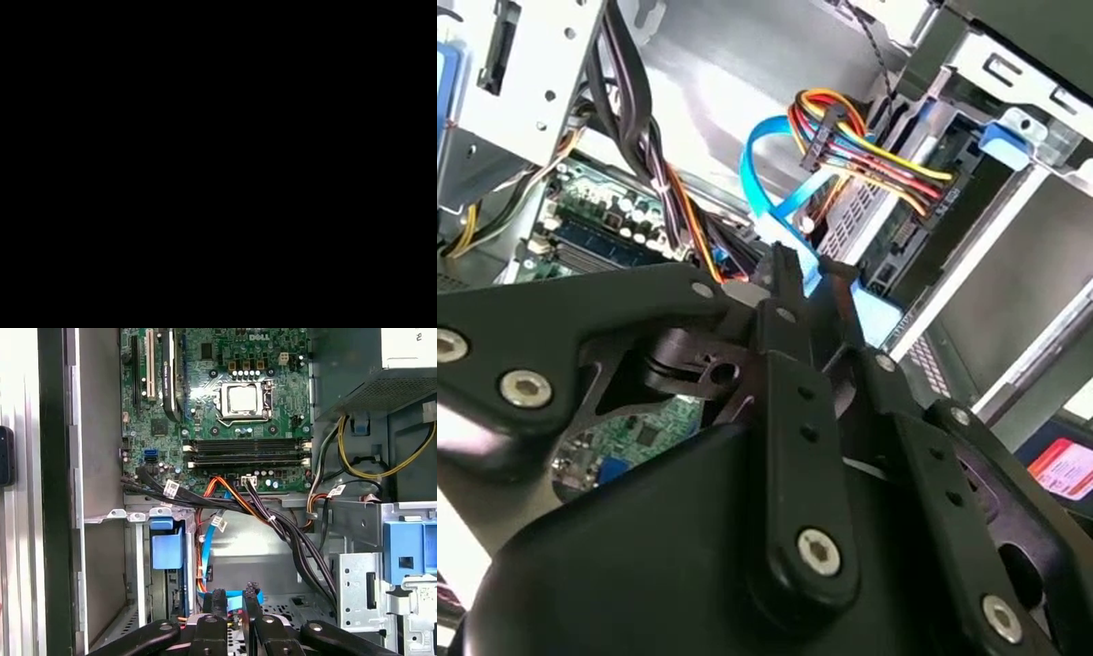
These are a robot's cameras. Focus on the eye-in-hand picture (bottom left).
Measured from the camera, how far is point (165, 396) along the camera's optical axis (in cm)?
27.9

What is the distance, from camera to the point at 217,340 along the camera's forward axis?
34.8 centimetres

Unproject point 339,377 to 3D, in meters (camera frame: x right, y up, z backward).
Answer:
(0.128, 0.124, -0.283)

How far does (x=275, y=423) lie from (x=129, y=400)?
19.1 cm

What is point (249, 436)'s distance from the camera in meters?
0.348

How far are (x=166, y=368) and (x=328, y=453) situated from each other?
0.741 feet

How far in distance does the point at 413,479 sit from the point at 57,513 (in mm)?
363

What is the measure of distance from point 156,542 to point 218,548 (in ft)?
0.549

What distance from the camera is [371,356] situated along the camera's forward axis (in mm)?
222

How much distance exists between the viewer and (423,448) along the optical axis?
28.2 cm

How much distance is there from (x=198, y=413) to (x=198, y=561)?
18.6 centimetres

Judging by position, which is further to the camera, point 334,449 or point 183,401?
point 334,449

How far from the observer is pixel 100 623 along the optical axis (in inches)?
10.35

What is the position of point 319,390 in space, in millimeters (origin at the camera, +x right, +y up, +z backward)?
(128, 134, -341)

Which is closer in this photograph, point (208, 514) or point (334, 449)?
point (208, 514)

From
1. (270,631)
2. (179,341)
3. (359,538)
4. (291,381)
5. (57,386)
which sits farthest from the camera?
(291,381)

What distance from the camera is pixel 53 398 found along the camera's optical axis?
19.0 centimetres

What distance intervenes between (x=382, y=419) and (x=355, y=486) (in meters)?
0.100

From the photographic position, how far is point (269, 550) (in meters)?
0.366

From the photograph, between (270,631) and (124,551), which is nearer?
(270,631)

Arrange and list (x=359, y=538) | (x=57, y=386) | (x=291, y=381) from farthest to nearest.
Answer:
(x=291, y=381) > (x=359, y=538) > (x=57, y=386)

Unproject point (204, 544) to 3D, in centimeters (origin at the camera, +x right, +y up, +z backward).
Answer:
(-1.6, -5.7, -30.7)

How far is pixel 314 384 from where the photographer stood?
357 mm
